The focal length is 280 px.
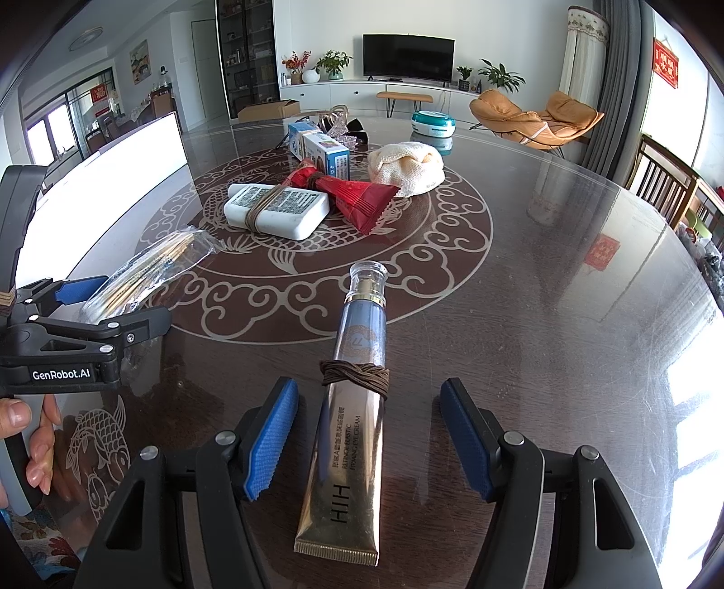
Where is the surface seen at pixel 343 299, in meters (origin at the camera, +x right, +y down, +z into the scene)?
(-0.013, -0.007, 0.162)

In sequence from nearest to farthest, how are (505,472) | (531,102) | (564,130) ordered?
1. (505,472)
2. (564,130)
3. (531,102)

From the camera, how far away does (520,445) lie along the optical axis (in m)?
0.07

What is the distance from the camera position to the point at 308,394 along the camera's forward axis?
0.414ft

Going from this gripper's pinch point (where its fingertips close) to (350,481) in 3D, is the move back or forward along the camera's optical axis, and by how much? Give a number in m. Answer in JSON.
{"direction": "back", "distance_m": 0.045}

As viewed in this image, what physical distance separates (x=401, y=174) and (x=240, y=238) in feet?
0.45

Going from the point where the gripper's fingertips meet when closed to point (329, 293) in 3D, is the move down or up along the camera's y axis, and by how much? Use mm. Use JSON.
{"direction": "up", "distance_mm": 48}

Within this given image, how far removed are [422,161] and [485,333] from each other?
0.464ft

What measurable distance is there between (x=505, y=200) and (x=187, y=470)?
31.5cm

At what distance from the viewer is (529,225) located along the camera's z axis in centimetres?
21.8

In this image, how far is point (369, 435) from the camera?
96mm

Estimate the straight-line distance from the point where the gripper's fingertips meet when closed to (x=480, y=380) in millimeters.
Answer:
57

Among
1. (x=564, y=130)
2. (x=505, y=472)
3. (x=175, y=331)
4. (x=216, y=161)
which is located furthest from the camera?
(x=564, y=130)

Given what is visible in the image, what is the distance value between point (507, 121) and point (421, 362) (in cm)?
177.7

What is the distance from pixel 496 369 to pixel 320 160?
0.23 m

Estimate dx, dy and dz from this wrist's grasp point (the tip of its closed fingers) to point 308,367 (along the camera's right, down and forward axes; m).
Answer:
(-0.030, -0.009, 0.006)

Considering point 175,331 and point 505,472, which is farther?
point 175,331

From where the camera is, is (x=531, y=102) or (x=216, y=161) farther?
(x=531, y=102)

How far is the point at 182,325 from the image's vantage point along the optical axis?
0.493ft

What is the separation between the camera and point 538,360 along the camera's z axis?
0.14m

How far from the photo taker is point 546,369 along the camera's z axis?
0.430 ft

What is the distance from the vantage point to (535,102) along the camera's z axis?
5.492 ft

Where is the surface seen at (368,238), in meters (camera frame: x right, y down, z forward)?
(0.002, -0.053, 0.198)

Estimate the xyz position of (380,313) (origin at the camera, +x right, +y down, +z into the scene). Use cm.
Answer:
(0.7, 0.1, 13.1)

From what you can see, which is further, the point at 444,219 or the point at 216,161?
the point at 216,161

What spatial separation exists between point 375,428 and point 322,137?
26.4 centimetres

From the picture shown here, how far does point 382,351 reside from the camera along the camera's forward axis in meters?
0.12
